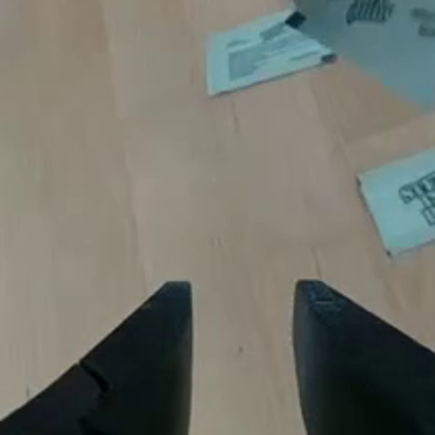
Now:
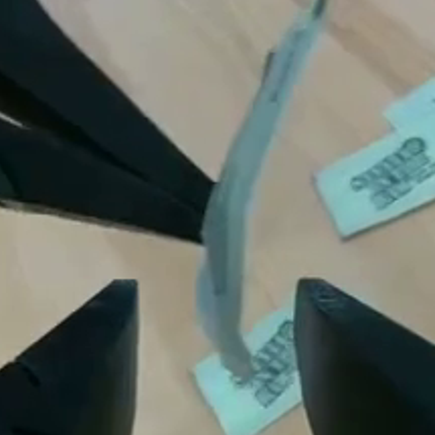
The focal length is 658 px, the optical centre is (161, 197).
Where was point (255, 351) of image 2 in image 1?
[430, 171]
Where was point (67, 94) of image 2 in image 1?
moved
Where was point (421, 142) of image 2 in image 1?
out of view
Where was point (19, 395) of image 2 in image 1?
on the gripper
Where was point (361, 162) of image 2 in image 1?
out of view
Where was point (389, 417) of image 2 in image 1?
on the gripper
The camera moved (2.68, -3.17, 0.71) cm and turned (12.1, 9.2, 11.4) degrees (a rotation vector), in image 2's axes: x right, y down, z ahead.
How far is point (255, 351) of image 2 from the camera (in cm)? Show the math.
In image 1: (430, 171)
Lens distortion: small
With the camera's turn undone = (430, 171) rotated by (-12.1, -9.2, -11.4) degrees = (319, 268)
Shift in y = 268 - 351 = -83 px
Pixels from centre = 268 - 197 = 71 px
Depth = (focal length × move down - pixels from centre × move ahead) / shift = (658 × (-3.17) - 71 × 0.71) / (-83) = (-2085.86 - 50.41) / (-83) = -2136.27 / (-83) = 25.7 cm
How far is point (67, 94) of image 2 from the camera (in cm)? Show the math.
In image 1: it moved, so can't triangulate
Depth by eye ≈ 10.8 cm
